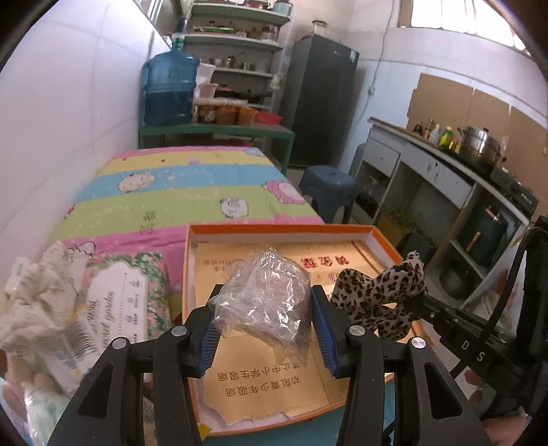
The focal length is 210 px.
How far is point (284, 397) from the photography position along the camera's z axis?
141 millimetres

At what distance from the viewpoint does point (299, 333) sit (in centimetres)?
9.5

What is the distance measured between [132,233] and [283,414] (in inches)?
11.65

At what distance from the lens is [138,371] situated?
0.060 m

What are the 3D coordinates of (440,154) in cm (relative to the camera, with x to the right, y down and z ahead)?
(86.5, -40.7, 75.3)

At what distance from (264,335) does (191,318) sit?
3.5 centimetres

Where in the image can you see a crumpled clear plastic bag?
(267, 302)

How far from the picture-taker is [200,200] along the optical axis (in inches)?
14.58

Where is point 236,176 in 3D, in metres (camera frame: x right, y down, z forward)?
(-0.078, -0.136, 0.479)

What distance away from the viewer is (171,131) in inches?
33.78

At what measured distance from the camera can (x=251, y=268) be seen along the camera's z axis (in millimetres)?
112

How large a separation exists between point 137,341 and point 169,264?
5.53 inches

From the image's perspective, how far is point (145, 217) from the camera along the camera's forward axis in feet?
0.991

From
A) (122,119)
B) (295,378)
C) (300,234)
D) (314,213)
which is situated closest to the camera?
(295,378)

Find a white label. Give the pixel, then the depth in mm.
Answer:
(127,295), 131 mm

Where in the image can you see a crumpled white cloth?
(31, 302)

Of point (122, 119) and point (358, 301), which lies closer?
point (358, 301)

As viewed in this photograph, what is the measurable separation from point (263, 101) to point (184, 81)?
1358mm

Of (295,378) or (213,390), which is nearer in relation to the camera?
(213,390)

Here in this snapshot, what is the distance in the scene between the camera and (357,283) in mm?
164
